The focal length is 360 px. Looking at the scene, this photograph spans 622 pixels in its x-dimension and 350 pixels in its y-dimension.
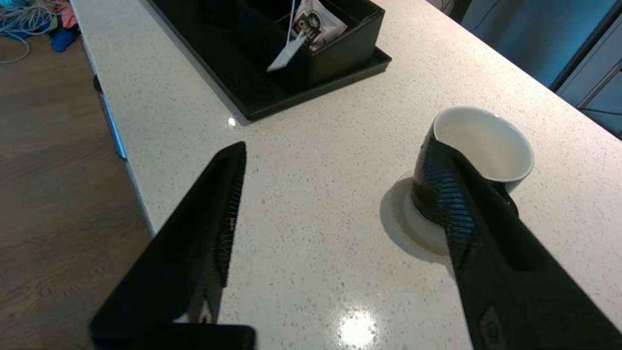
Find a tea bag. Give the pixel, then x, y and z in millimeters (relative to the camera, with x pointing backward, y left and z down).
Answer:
(286, 56), at (-443, 30, -146)

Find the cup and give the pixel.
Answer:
(479,160)

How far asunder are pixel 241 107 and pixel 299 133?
0.244ft

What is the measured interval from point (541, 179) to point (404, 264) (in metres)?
0.227

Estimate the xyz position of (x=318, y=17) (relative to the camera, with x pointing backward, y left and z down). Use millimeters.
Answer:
(-444, -9, -194)

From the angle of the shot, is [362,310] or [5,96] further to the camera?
[5,96]

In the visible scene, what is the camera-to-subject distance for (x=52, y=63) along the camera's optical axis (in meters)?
1.670

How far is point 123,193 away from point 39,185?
294mm

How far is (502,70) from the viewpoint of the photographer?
0.579 m

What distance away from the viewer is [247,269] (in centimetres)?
32.3

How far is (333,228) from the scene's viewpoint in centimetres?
35.8

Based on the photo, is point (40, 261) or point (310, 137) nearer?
point (310, 137)

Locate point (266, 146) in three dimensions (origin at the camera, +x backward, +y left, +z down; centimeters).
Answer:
(-41.3, 5.0, -3.2)

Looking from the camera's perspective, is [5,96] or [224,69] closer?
[224,69]

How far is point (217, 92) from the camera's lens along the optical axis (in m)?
0.457

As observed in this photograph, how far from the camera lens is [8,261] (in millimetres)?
1107

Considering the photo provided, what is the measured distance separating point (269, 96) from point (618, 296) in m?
0.423

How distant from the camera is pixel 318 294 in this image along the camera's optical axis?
316 mm

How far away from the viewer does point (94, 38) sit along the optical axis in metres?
0.492
